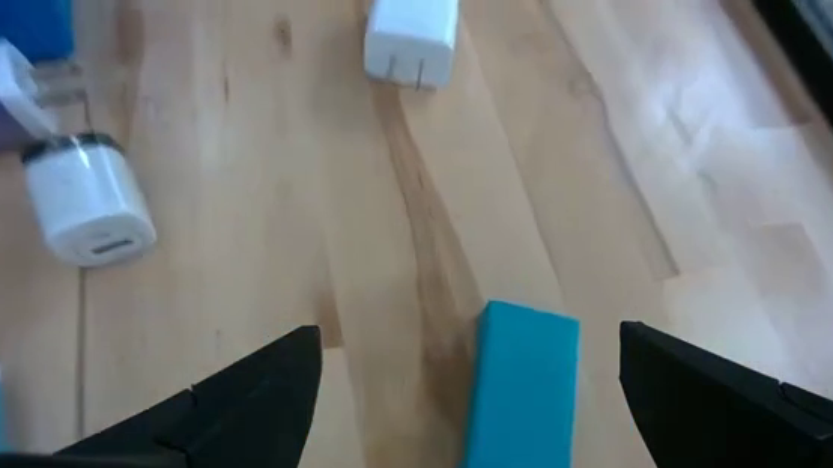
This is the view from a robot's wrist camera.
Which way should the small white cylinder near (89, 203) be pushed to move it toward the middle of the photo, left or right?
right
If the small white cylinder near (89, 203) shifted slightly left in the frame, would the horizontal distance between the small white cylinder near (89, 203) and the white plug near (409, 38) shrink?
no
If the photo were read like a map with north at the top, which of the light blue block near (524, 398) or the white plug near (409, 38) would be further north?
the white plug
